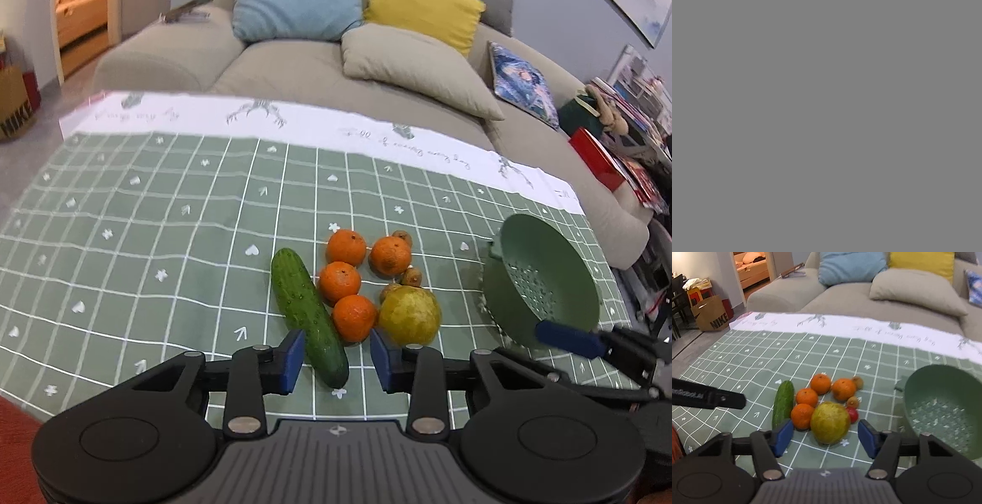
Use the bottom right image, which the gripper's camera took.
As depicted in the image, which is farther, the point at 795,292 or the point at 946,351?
the point at 795,292

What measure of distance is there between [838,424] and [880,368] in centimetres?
21.4

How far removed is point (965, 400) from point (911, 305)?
0.536m

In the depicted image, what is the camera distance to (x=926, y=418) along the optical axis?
30.8 cm

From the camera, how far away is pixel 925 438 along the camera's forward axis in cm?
8.1

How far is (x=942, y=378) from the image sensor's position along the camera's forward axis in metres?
0.306

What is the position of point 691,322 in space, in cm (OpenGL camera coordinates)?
(-227.5, 94.1, -227.2)

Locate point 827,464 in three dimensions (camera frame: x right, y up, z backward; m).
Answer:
(0.000, -0.142, -0.269)

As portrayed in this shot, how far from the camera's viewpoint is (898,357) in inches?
17.69

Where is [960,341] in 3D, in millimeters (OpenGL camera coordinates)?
(462, 128, -487)

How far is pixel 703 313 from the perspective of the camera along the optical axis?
1.564 meters

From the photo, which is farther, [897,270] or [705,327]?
[705,327]

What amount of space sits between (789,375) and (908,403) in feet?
0.916

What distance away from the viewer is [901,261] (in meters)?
0.870

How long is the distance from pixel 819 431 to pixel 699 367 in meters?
0.516

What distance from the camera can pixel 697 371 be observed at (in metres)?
0.498

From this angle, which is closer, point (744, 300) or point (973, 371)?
point (973, 371)

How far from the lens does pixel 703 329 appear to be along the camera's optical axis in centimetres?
174.0

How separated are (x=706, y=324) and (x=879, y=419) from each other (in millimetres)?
2113

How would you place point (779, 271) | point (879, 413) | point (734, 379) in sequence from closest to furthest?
point (879, 413) < point (734, 379) < point (779, 271)

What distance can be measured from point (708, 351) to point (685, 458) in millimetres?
675

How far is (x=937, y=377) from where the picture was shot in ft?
1.003

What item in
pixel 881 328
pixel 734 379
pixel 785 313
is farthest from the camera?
pixel 785 313
